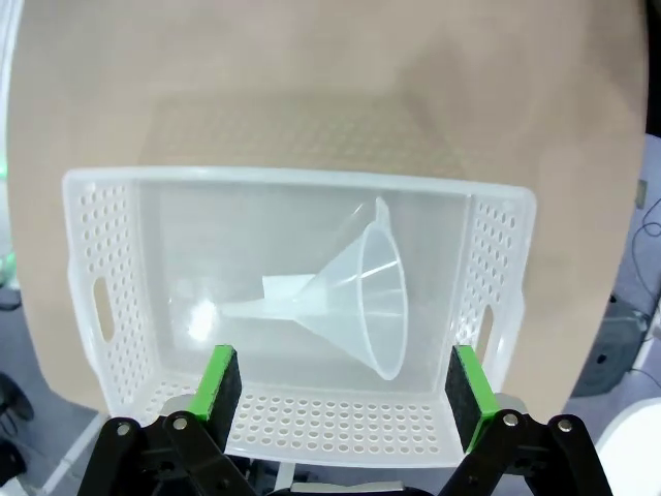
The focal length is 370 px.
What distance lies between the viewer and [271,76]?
0.789ft

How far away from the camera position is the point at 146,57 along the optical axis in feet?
0.773

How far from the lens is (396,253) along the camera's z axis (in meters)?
0.272

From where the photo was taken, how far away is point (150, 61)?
0.777ft

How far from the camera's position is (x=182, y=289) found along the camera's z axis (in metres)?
0.292

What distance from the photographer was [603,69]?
22.2 centimetres

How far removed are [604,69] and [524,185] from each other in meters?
0.130

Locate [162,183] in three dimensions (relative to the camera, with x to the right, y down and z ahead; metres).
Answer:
(-0.132, -0.055, 0.266)

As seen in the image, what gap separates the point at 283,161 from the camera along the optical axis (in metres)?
0.259

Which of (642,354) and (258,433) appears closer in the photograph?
(258,433)

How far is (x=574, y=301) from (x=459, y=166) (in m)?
0.163

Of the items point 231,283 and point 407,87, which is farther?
point 231,283

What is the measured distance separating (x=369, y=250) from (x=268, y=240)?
0.076 meters

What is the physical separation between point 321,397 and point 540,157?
268 millimetres

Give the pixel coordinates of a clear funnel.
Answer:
(356, 295)

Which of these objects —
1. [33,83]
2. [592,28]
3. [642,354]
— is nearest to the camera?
[592,28]

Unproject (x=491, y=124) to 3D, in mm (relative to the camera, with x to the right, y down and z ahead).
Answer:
(114, -95, 244)

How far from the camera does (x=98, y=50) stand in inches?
9.16
